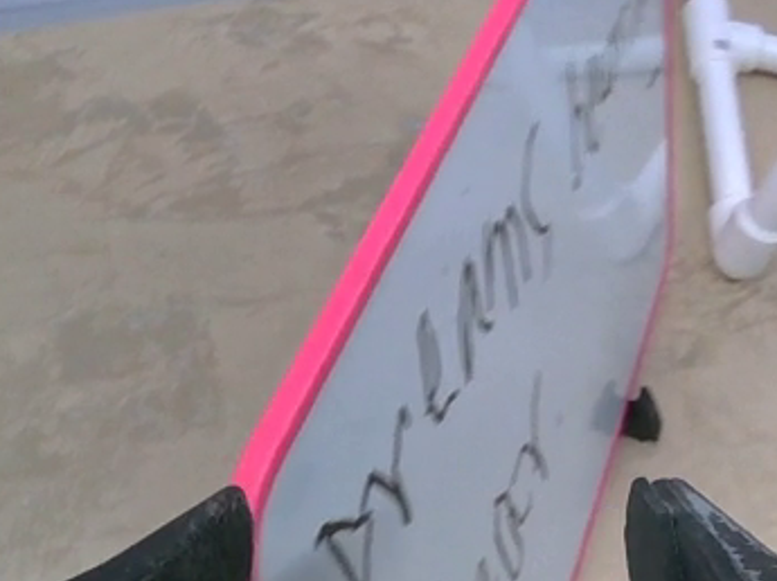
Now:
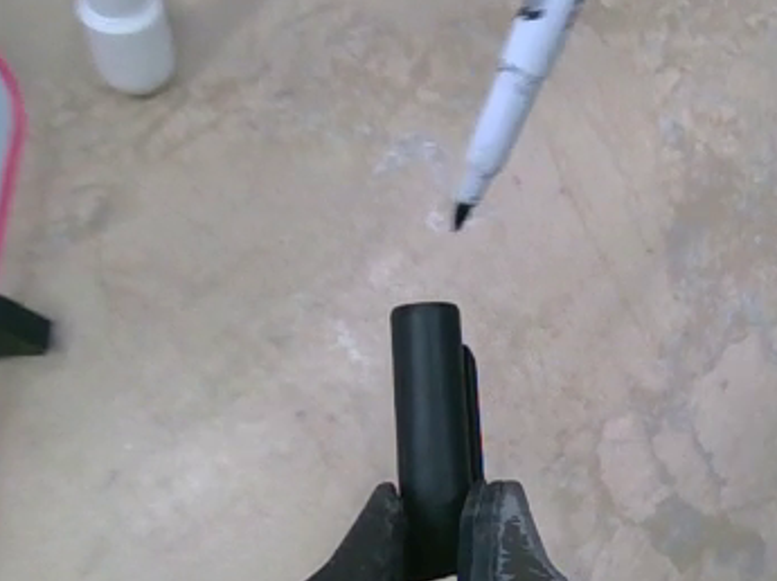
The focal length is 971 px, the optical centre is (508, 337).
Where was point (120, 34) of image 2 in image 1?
[763, 242]
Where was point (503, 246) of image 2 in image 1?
out of view
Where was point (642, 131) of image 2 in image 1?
out of view
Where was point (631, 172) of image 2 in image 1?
out of view
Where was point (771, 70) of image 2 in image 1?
out of view
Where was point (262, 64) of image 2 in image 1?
out of view
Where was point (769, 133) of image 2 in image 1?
out of view
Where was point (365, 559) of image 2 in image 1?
on the gripper
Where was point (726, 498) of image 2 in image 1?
out of view
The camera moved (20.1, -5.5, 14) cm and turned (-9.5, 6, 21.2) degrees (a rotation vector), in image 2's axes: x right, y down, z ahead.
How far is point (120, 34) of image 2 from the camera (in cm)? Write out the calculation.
Same point in image 1: (763, 242)
Lens distortion: small
Corrected for the turn = (763, 242) rotated by (9.5, -6, -21.2) degrees = (584, 12)
Shift in x = 584 − 120 = 464 px
Pixels from centre = 584 − 508 = 76 px
Depth = (focal length × move right − pixels from centre × move ahead) / shift = (971 × 20.1 − 76 × 14) / 464 = (19517.1 − 1064) / 464 = 18453.1 / 464 = 39.8 cm
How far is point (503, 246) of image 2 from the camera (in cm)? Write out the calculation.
Same point in image 1: out of view, so can't triangulate
Estimated depth ≈ 42.5 cm
